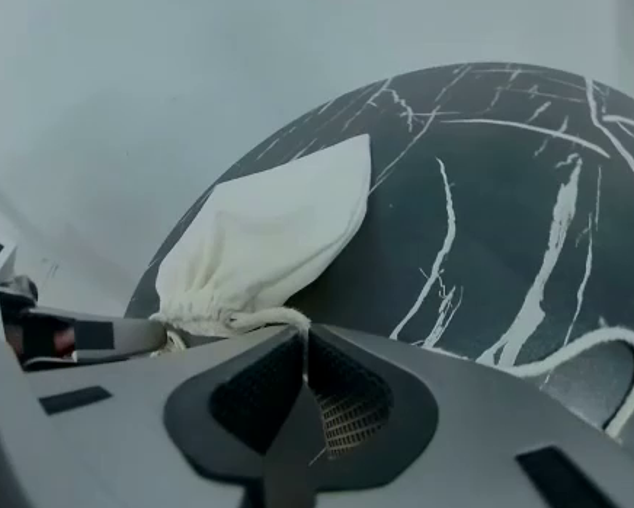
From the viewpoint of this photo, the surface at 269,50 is 59.4cm away.
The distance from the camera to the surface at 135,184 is 43.3cm.
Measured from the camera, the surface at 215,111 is 61.6cm away.
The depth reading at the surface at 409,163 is 20.1cm.
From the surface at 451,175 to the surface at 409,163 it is 4.7cm.
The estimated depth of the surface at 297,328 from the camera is 10.8cm.
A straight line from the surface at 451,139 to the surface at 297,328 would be 23.2cm long.
